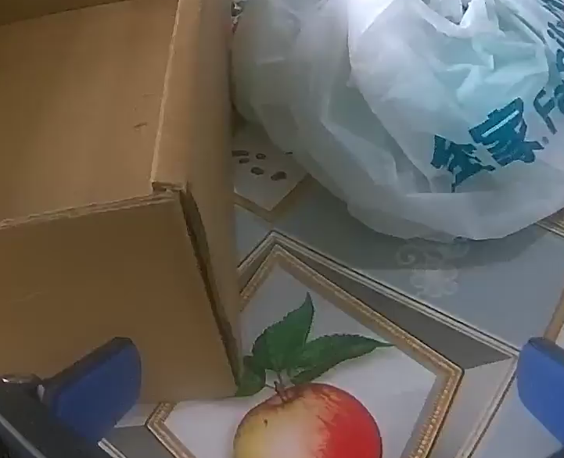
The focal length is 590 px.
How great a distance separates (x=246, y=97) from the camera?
0.316 meters

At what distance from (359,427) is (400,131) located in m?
0.126

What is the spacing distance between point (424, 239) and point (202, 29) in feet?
0.476

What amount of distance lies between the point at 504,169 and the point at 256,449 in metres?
0.160

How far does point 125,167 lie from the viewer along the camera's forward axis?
33.1 cm

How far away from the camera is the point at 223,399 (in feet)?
0.757

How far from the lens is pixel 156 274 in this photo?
0.164 m

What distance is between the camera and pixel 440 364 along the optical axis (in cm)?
23.2

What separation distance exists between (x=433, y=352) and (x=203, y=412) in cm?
9.9

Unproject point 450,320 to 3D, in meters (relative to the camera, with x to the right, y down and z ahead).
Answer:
(0.074, 0.041, 0.247)

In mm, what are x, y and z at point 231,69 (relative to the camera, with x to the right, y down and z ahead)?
(-29, -89, 316)

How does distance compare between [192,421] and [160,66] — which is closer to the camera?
[192,421]

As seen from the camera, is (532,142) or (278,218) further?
(278,218)

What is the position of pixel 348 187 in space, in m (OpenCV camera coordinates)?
(0.031, -0.019, 0.267)

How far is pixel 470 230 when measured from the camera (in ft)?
0.834

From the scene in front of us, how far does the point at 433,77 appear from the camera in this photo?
0.239m

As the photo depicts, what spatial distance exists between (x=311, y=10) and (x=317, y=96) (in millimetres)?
55

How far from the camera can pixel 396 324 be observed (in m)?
0.247

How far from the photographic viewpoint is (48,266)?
0.157 meters

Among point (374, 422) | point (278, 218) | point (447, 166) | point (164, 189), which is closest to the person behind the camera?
point (164, 189)

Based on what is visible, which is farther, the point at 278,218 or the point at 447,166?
the point at 278,218

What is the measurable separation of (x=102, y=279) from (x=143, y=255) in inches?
0.64

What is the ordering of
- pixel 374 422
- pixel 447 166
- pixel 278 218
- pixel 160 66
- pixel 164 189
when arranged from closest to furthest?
pixel 164 189 < pixel 374 422 < pixel 447 166 < pixel 278 218 < pixel 160 66
